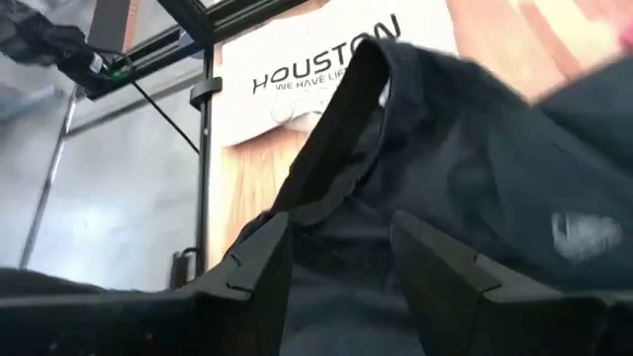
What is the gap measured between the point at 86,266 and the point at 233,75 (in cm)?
158.1

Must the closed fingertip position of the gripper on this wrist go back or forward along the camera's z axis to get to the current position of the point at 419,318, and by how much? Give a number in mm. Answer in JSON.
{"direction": "back", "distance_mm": 23}

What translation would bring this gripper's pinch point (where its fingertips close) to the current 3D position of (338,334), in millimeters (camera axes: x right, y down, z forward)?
(9, 100, 132)

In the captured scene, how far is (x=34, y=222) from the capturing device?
1.864 m

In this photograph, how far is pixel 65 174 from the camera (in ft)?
6.382

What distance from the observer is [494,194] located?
249mm

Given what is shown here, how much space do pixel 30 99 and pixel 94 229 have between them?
5.156 feet

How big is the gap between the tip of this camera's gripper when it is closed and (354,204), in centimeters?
19.2

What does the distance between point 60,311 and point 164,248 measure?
5.074 ft

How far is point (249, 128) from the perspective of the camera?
0.415m

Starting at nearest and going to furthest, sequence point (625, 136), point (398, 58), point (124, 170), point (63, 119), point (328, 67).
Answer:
point (625, 136), point (398, 58), point (328, 67), point (124, 170), point (63, 119)

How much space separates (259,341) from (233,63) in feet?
1.526

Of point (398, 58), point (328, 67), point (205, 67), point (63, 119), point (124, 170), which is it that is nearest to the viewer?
point (398, 58)

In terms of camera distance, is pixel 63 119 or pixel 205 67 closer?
pixel 205 67

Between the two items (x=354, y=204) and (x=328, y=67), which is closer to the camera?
(x=354, y=204)

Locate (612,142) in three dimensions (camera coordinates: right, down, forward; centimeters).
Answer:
(20.7, -2.4, 21.9)

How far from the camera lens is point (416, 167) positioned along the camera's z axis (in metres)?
0.291

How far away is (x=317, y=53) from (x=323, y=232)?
23.9 centimetres

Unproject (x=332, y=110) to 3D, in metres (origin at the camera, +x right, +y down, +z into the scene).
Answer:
(0.019, -0.065, 0.310)

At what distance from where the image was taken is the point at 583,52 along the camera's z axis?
303 millimetres

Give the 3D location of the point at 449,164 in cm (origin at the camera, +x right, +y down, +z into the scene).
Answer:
(11.6, -1.1, 27.4)

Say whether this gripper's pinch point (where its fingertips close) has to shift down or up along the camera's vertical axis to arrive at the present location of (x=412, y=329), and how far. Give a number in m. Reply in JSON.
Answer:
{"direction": "down", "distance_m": 0.094}

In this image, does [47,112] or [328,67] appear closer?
[328,67]

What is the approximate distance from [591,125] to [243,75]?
38.8 cm

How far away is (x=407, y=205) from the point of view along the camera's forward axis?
28.2 cm

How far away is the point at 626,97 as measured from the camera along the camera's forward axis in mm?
225

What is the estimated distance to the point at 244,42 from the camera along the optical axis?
1.536ft
